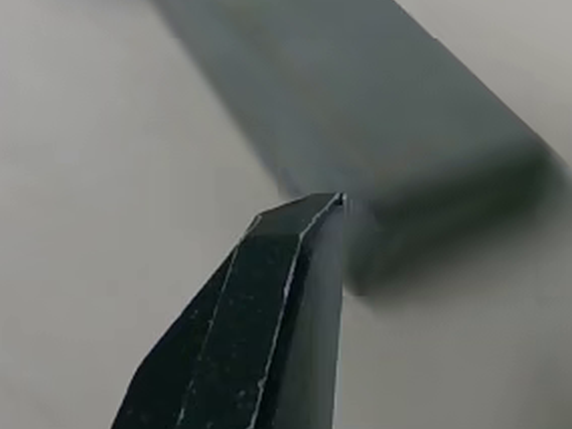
What's the camera's distance to point (432, 234)?
Options: 18.2 centimetres | 28.3 centimetres | 11.7 centimetres
-> 18.2 centimetres
Which is closer to where the photo was taken from, point (432, 137) or point (297, 222)?
Options: point (432, 137) | point (297, 222)
-> point (297, 222)
From the camera, how far is point (264, 194)?
Options: 10.2 centimetres | 21.3 centimetres
-> 21.3 centimetres
Point (387, 37) — depth?
Options: 91.5 centimetres | 43.9 centimetres | 21.0 centimetres
-> 21.0 centimetres
distance from point (236, 401) to point (432, 137)?
Options: 8.1 centimetres | 12.7 centimetres
-> 12.7 centimetres
